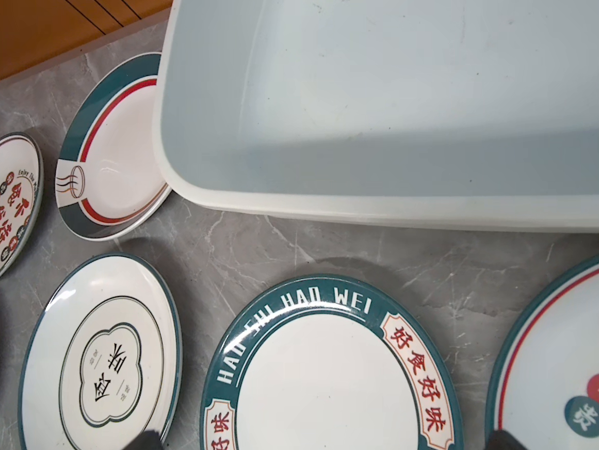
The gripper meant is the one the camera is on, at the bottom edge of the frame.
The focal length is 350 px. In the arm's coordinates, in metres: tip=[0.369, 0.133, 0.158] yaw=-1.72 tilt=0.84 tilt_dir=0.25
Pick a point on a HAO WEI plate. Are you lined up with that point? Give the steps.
HAO WEI plate: pixel (331, 432)
Going straight down, the gripper lands at: (407, 398)
Error right in the picture: about -0.051 m
Error up in the picture: about -0.022 m
Picture right, in the arm's axes = (cos(yaw), sin(yaw)) = (cos(-1.72), sin(-1.72)) = (-0.149, -0.989)
Picture up, in the arm's axes = (-sin(yaw), cos(yaw)) = (0.989, -0.149)
Move = error right * picture right + error up * picture up = -0.051 * (-0.149, -0.989) + (-0.022) * (0.989, -0.149) = (-0.014, 0.054) m
Target = tip + move = (0.369, 0.133) + (-0.014, 0.054) = (0.355, 0.187) m
Distance to move = sqrt((-0.014)^2 + 0.054^2) = 0.056 m
Lined up (within 0.02 m)? 0.056 >= 0.02, so no
